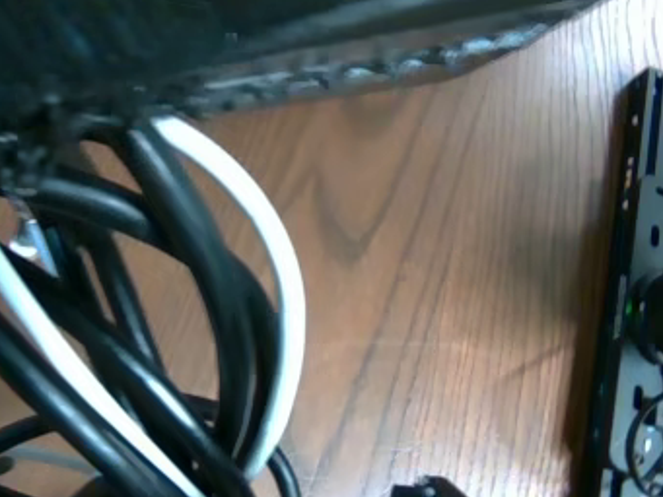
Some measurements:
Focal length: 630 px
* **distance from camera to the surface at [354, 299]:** 38.3 cm
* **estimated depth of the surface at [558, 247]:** 44.3 cm
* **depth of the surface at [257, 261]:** 37.0 cm
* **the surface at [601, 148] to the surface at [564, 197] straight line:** 5.8 cm
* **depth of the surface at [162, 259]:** 35.4 cm
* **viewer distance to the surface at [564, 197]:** 46.0 cm
